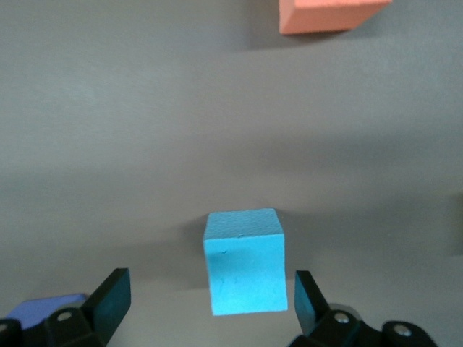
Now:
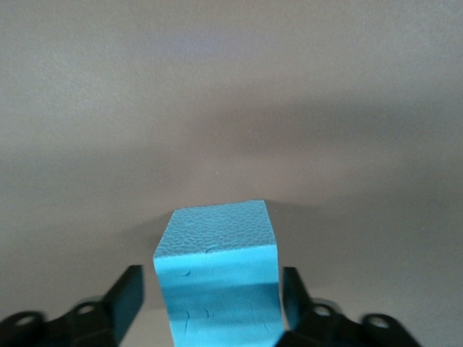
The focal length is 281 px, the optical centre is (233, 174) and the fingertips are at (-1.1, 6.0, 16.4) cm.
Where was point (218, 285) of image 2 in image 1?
[244, 260]
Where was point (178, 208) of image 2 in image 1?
[212, 212]
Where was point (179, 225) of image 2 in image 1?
[215, 222]
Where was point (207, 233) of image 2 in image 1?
[236, 227]
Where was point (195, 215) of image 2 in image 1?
[225, 217]
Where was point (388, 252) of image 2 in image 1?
[363, 251]
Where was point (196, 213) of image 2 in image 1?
[226, 215]
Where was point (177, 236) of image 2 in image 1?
[216, 228]
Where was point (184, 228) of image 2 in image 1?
[219, 224]
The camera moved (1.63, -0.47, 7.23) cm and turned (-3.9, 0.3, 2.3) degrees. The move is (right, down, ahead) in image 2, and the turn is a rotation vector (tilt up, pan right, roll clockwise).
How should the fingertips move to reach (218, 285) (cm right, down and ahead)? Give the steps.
Match in image 1: (244, 260)
Lens distortion: small
Corrected for the turn = (244, 260) rotated by (3.9, -0.3, -2.3) degrees = (245, 239)
Shift in y = 239 - 285 = -46 px
Pixels from centre = 239 - 174 = 65 px
Depth = (focal length * move down - pixels from centre * move ahead) / shift = (281 * (-0.47) - 65 * 7.23) / (-46) = (-132.07 - 469.95) / (-46) = -602.02 / (-46) = 13.1 cm
Right of the camera = (x - centre x) * depth / focal length = (218 - 233) * 13.1 / 281 = -0.7 cm
Down from the camera = (y - centre y) * depth / focal length = (285 - 174) * 13.1 / 281 = 5.2 cm
From the fingertips = (right, down, depth) - fingertips = (-0.7, 5.2, 13.1) - (-1.1, 6.0, 16.4) = (0.4, -0.8, -3.3) cm
Between the fingers? maybe
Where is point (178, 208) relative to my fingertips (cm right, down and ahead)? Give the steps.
Match in image 1: (212, 212)
Lens distortion: small
Corrected for the turn = (212, 212) rotated by (3.9, -0.3, -2.3) degrees = (212, 194)
Shift in x = 212 - 178 = 34 px
Pixels from centre = 212 - 233 = -21 px
Depth = (focal length * move right - pixels from centre * move ahead) / shift = (281 * 1.63 - (-21) * 7.23) / 34 = (458.03 - (-151.83)) / 34 = 609.86 / 34 = 17.9 cm
Right of the camera = (x - centre x) * depth / focal length = (178 - 233) * 17.9 / 281 = -3.5 cm
Down from the camera = (y - centre y) * depth / focal length = (208 - 174) * 17.9 / 281 = 2.2 cm
From the fingertips = (right, down, depth) - fingertips = (-3.5, 2.2, 17.9) - (-1.1, 6.0, 16.4) = (-2.4, -3.8, 1.5) cm
Between the fingers? no
